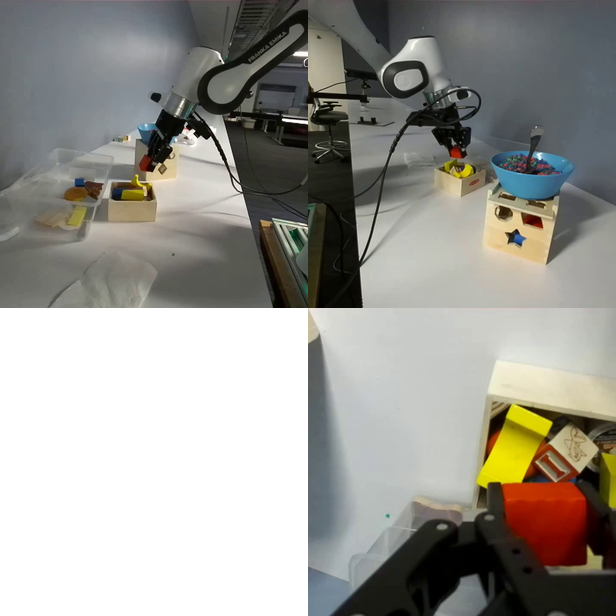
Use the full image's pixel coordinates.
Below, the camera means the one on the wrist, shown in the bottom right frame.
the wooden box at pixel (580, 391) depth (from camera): 220 millimetres
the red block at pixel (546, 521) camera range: 145 millimetres
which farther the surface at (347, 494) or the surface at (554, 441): The surface at (347, 494)
